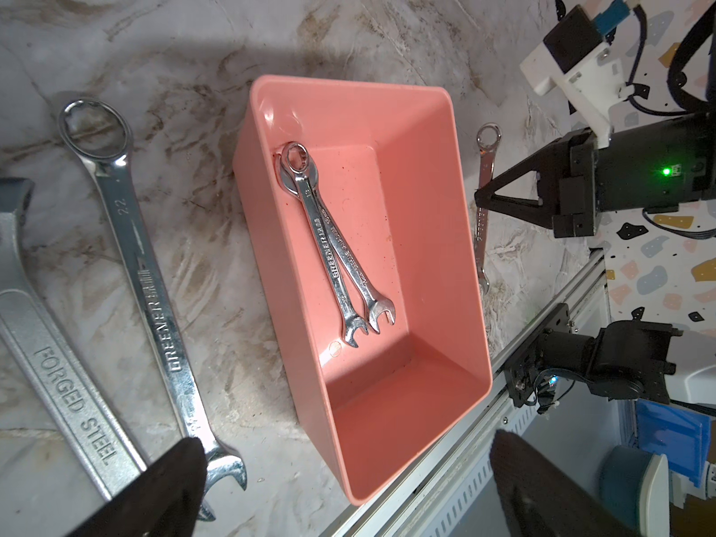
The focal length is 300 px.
Need depth of the spot at (181, 475) from the camera. (Unit: millimeters) approximately 78 millimeters
what depth is the spot at (481, 343) at
(Unit: millimeters) approximately 257 millimeters
Who's closer to the camera, the spot at (548, 134) or the slim wrench at (488, 139)? the slim wrench at (488, 139)
Depth of the spot at (423, 240) minus depth of the spot at (57, 80) (millimeters)? approximately 113 millimeters
